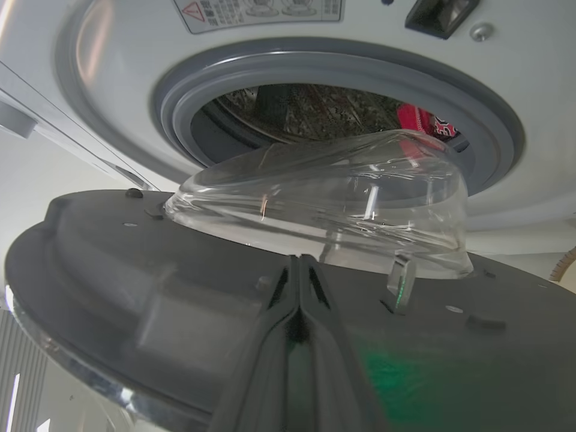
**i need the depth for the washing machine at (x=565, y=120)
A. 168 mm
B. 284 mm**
A. 168 mm

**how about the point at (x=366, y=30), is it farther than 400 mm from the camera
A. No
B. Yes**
A. No

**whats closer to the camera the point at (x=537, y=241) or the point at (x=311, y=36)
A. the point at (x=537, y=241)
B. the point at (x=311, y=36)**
B. the point at (x=311, y=36)

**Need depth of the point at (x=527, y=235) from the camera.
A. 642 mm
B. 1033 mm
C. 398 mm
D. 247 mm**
C. 398 mm

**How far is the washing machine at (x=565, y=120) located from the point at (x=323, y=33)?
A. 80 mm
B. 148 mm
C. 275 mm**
B. 148 mm

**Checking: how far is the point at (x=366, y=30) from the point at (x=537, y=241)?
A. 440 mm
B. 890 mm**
A. 440 mm

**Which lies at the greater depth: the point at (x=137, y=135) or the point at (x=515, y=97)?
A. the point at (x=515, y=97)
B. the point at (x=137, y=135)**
B. the point at (x=137, y=135)

